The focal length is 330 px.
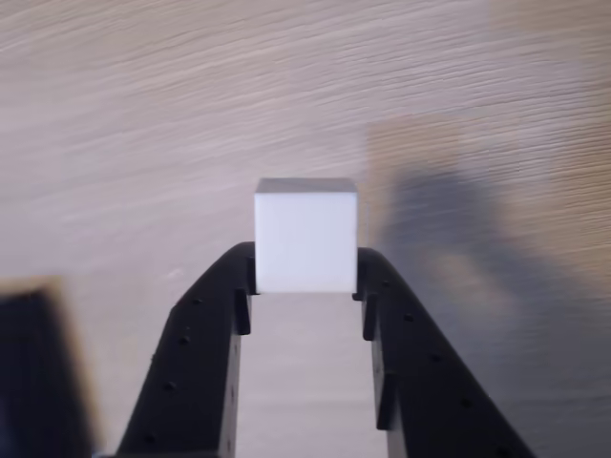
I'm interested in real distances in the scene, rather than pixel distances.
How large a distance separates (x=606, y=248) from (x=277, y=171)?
150 mm

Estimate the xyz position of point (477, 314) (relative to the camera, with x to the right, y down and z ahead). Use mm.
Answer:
(79, 37, 152)

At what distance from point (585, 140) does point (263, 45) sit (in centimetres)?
14.8

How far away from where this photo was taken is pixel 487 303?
0.495 feet

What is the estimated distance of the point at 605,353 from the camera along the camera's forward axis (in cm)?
14.7

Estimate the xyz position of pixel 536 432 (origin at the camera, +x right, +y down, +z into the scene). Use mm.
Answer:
(110, 95, 156)

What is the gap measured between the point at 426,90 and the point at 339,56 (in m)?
0.04

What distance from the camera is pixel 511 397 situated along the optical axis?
15.4 cm

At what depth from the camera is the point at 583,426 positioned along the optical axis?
0.15 m

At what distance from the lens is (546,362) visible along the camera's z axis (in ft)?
0.49

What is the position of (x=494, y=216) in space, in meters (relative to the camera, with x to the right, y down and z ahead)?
(0.084, -0.008, 0.148)

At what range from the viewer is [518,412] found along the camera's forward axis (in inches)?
6.09

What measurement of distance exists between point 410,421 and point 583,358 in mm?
141

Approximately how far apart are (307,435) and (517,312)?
0.381 feet

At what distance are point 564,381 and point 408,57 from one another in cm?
16.4

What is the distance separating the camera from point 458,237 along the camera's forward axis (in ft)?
0.49

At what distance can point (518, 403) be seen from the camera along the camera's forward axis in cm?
15.4

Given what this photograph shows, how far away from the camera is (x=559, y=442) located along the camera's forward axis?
15.4cm
